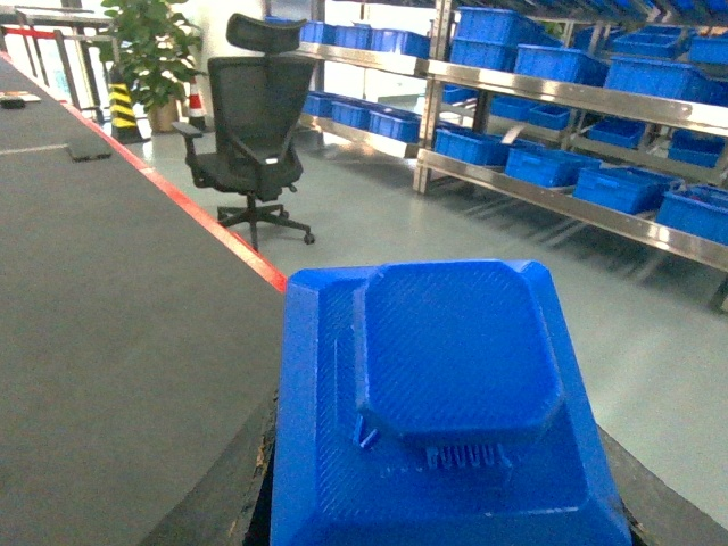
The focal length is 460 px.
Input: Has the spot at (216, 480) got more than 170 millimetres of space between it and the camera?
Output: No
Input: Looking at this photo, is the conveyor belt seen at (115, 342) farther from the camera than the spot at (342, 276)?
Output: Yes
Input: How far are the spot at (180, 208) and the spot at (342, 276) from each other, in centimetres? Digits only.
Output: 95.5
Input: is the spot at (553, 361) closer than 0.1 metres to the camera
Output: Yes
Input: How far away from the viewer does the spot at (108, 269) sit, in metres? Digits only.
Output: 0.713
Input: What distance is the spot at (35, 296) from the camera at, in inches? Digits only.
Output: 25.1
